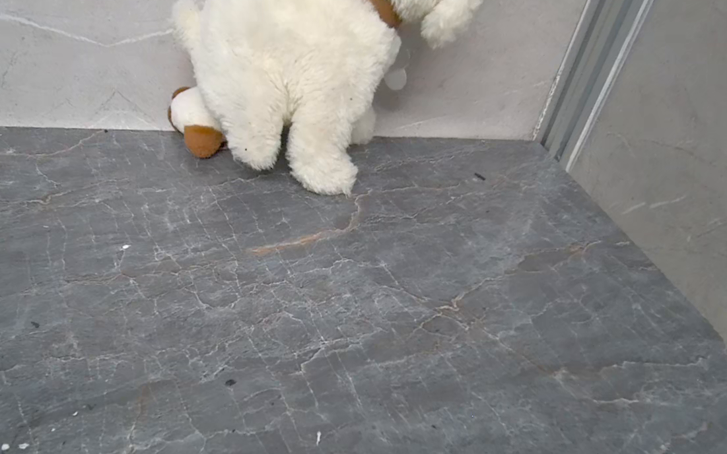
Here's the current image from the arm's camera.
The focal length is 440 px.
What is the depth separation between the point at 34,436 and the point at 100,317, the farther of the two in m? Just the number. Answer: 0.056
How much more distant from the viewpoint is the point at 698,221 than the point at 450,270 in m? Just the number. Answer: 0.083
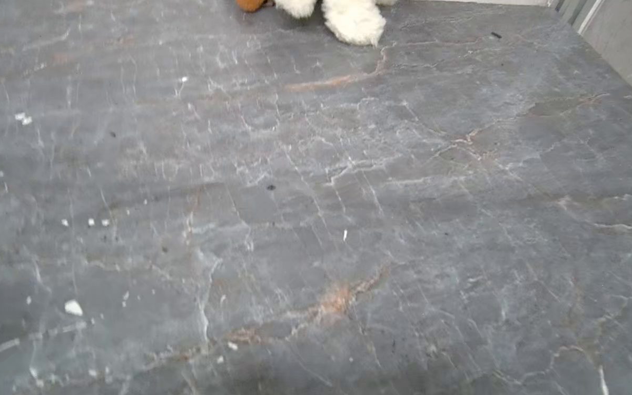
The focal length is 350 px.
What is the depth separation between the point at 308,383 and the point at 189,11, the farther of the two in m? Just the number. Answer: 0.195
